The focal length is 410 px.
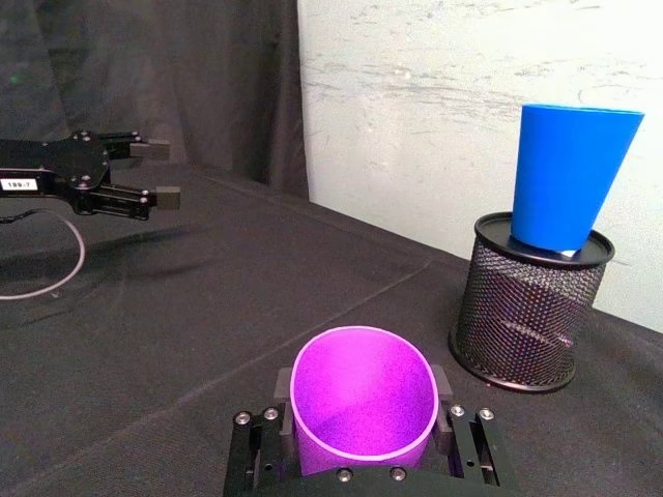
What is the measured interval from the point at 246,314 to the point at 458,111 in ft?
1.799

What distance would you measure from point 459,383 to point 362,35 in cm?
74.8

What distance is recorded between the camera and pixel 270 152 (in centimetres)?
94.0

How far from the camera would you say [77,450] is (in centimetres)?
21.6

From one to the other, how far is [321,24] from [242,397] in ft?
2.819

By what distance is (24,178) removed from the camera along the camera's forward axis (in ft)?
0.979

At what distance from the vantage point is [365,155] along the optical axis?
35.08 inches

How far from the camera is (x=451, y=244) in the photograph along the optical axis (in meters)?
0.784

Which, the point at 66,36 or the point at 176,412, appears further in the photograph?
the point at 66,36

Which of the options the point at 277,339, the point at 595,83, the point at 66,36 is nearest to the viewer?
the point at 277,339

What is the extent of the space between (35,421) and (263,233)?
12.11 inches

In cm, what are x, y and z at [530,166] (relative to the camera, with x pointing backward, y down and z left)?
(-23.8, -4.9, -11.7)

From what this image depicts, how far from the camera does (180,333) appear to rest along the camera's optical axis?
1.023 feet

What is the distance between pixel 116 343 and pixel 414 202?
0.641 m

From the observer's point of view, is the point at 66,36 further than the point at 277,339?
Yes

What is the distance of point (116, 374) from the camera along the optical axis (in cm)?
27.0

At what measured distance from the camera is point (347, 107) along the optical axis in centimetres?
89.3

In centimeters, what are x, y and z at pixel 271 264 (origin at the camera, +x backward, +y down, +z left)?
(-42.9, 1.6, 6.2)

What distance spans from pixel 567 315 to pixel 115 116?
2.490 feet

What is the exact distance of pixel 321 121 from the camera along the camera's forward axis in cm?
96.5

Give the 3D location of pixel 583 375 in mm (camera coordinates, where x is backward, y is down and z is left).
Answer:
(-286, 90, -179)

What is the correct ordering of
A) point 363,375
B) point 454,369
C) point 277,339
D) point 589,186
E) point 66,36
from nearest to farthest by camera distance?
point 363,375 → point 589,186 → point 454,369 → point 277,339 → point 66,36
